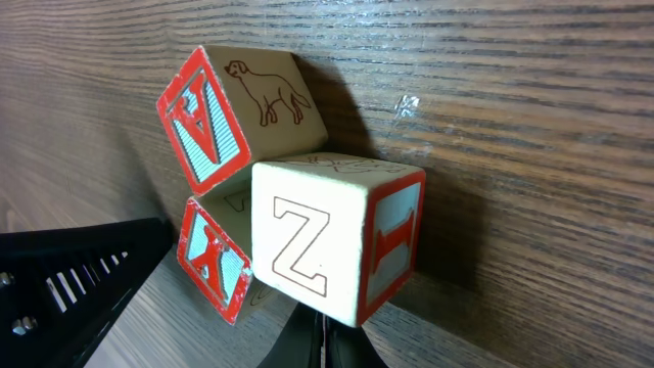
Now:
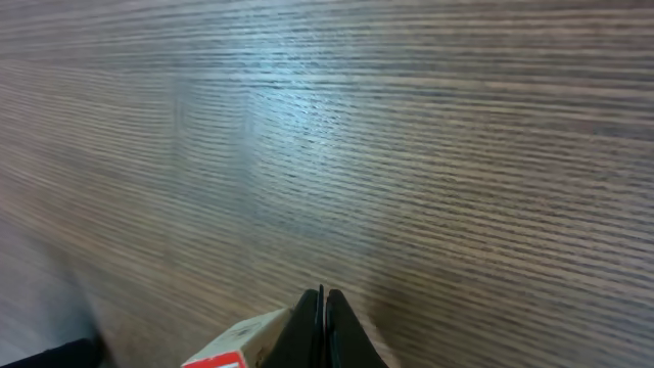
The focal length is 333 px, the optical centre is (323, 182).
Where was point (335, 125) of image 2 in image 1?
out of view
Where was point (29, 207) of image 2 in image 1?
[63, 49]
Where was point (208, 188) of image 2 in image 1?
out of view
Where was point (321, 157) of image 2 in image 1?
out of view
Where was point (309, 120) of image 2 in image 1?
out of view
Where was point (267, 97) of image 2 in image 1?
out of view
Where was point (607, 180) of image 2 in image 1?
out of view
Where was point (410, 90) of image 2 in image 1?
out of view
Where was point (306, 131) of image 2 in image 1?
out of view
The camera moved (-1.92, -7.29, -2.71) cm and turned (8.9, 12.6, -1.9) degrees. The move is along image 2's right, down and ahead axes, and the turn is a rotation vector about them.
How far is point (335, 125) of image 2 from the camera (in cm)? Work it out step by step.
Match in image 1: out of view, so can't triangulate
Estimated depth ≈ 11.0 cm
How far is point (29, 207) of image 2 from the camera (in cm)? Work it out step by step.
Match in image 1: (63, 49)
Lens distortion: small
With the camera's turn undone = (63, 49) rotated by (-8.9, -12.6, 1.9) degrees = (-55, 72)
Shift in y = 72 - 207 = -135 px
Pixels from centre = 72 - 182 = -110 px
Depth = (focal length × move down - pixels from centre × move ahead) / shift = (333 × (-7.29) - (-110) × (-2.71)) / (-135) = (-2427.57 - 298.1) / (-135) = -2725.67 / (-135) = 20.2 cm
